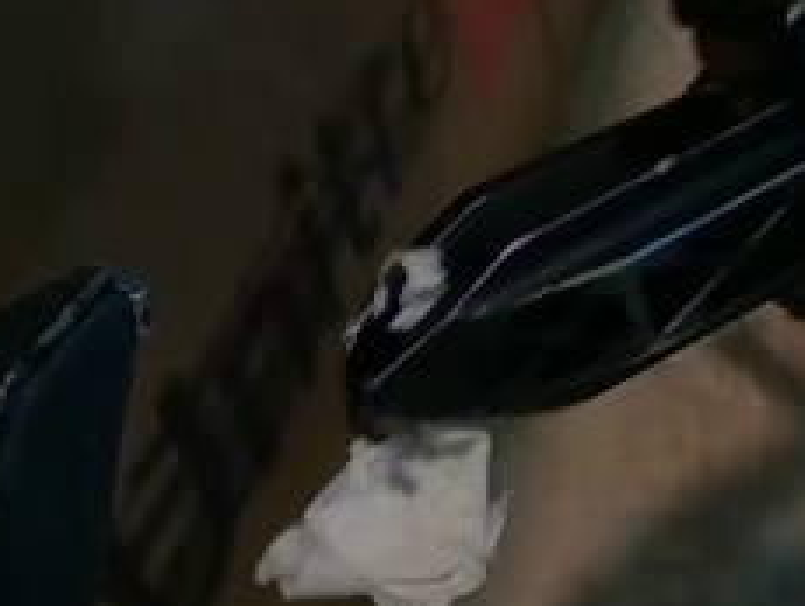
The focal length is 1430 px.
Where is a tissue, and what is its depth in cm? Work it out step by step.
Location: (393, 520)
Endpoints: (322, 491), (496, 553)
Size in the image = √((496 - 322)² + (553 - 491)²) = 185 px
Physical size ≈ 2.4 cm
Distance from the camera = focal length × physical size / size in the image = 1430 × 2.4 / 185 = 18.6 cm
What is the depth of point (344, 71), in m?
0.23
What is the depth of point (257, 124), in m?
0.20
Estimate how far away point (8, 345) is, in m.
0.09
